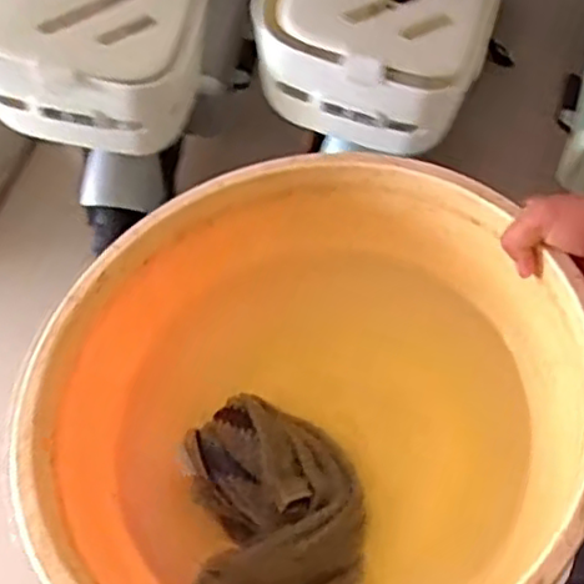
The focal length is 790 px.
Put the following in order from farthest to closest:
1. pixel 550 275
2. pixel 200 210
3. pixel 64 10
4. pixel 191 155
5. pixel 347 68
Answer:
pixel 191 155, pixel 64 10, pixel 347 68, pixel 200 210, pixel 550 275

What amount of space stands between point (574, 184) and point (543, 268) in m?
1.00

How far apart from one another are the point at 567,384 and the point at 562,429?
3.1cm

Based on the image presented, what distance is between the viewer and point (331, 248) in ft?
2.13

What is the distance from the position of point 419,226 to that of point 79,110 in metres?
0.68

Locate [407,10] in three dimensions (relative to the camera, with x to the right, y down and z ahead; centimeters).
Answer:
(16.0, -39.2, 107.2)

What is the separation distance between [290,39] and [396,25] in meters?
0.15

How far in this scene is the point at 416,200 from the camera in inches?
23.48

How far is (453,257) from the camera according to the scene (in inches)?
24.01

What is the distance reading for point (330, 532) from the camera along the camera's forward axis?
0.54m

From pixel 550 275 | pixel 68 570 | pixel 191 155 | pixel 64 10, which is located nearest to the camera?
pixel 68 570

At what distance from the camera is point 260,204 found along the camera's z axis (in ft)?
2.06

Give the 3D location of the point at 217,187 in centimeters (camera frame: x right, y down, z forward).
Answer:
(-5.5, -7.9, 60.5)

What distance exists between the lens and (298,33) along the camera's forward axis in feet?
3.34

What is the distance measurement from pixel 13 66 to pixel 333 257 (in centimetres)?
64.9

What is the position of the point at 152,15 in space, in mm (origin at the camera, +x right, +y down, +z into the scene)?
(-198, -399, 1153)

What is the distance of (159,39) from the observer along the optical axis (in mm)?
1151

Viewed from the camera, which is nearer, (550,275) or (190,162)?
(550,275)

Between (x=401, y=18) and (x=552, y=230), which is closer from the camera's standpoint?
(x=552, y=230)

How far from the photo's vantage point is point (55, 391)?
1.845 feet

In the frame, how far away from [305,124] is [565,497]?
80.1 centimetres

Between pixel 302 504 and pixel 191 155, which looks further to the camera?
pixel 191 155

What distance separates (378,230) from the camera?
627 millimetres
